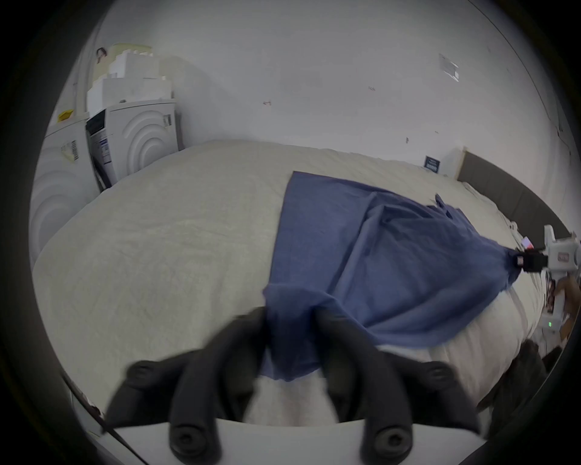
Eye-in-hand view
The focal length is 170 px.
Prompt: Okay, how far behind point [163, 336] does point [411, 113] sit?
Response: 677 mm.

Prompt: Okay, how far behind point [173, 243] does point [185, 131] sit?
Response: 714 mm.

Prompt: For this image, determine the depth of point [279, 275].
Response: 188 mm.

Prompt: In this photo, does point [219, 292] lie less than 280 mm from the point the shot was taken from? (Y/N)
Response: Y.

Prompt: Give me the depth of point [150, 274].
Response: 166 mm.

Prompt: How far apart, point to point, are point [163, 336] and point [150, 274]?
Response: 88 mm.

